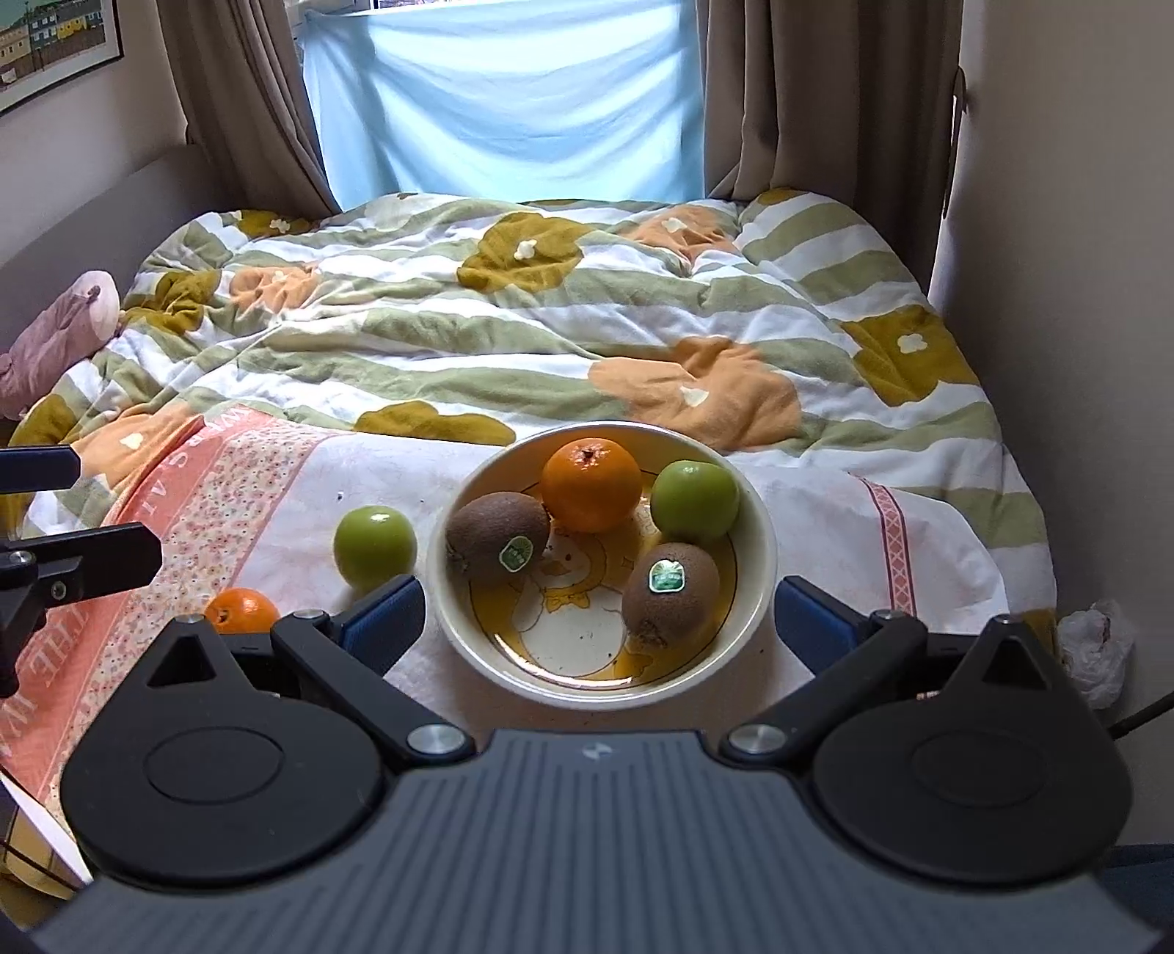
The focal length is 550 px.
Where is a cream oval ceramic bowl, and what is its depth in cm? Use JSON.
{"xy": [515, 468], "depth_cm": 37.1}
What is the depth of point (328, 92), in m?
1.273
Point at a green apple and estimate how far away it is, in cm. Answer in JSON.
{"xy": [695, 498], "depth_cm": 31.1}
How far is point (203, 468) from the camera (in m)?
0.426
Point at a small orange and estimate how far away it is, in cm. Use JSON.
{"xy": [588, 485], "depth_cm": 32.3}
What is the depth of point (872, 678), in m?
0.068
